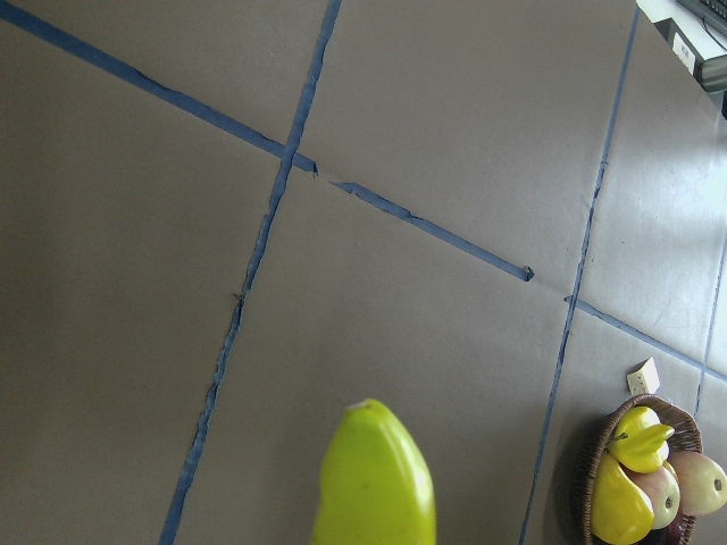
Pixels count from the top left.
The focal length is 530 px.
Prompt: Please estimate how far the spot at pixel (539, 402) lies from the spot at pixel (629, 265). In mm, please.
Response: About 243 millimetres.

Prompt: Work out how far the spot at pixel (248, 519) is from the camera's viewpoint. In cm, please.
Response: About 37.8 centimetres.

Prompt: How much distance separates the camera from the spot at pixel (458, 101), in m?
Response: About 0.488 metres.

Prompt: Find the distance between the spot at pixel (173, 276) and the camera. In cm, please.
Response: About 34.0 centimetres.

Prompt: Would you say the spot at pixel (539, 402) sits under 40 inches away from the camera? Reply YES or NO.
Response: YES.

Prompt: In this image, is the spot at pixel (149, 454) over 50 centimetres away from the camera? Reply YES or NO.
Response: NO.

